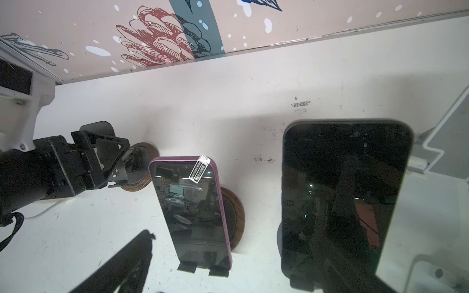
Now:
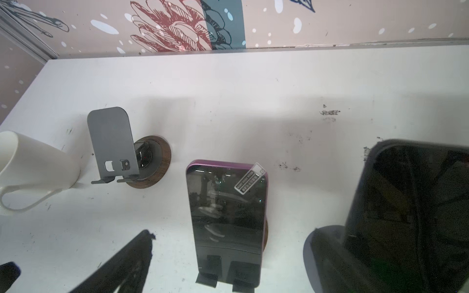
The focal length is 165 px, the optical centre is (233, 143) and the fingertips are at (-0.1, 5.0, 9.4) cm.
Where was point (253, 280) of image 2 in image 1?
[226, 264]
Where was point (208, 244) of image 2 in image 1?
[184, 234]
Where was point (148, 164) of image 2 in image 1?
[138, 169]
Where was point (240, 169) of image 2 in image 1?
[190, 161]
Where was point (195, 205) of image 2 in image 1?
[162, 198]
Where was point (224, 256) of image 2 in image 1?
[196, 242]
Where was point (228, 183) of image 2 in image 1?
[184, 175]
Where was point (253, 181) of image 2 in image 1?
[202, 170]
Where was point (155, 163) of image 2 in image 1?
[145, 167]
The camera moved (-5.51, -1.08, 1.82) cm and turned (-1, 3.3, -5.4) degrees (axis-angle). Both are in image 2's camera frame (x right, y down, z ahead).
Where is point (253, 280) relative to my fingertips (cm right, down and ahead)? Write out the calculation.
Match in image 1: (226, 264)
Lens distortion: small
Corrected for the turn = (226, 264) rotated by (1, -3.3, 5.4) degrees = (205, 259)
Shift in x = 205 - 253 = -48 px
Pixels from centre = 205 - 233 = -28 px
Depth = (focal length * move right - pixels from centre * move ahead) / shift = (165 * (-5.51) - (-28) * 1.82) / (-48) = (-909.15 - (-50.96)) / (-48) = -858.19 / (-48) = 17.9 cm
Right of the camera ≈ 2.1 cm
Down from the camera ≈ 14.0 cm
From the fingertips = (right, down, depth) - fingertips = (2.1, 14.0, 17.9) - (-0.1, 5.0, 9.4) = (2.2, 9.0, 8.5) cm
Between the fingers? no
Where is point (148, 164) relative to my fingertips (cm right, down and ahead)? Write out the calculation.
Match in image 1: (138, 169)
Lens distortion: small
Corrected for the turn = (138, 169) rotated by (1, -3.3, 5.4) degrees = (123, 157)
Shift in x = 123 - 148 = -25 px
Pixels from centre = 123 - 233 = -110 px
Depth = (focal length * move right - pixels from centre * move ahead) / shift = (165 * (-5.51) - (-110) * 1.82) / (-25) = (-909.15 - (-200.2)) / (-25) = -708.95 / (-25) = 28.4 cm
Right of the camera ≈ -14.6 cm
Down from the camera ≈ 3.4 cm
From the fingertips = (right, down, depth) - fingertips = (-14.6, 3.4, 28.4) - (-0.1, 5.0, 9.4) = (-14.5, -1.6, 19.0) cm
Between the fingers? no
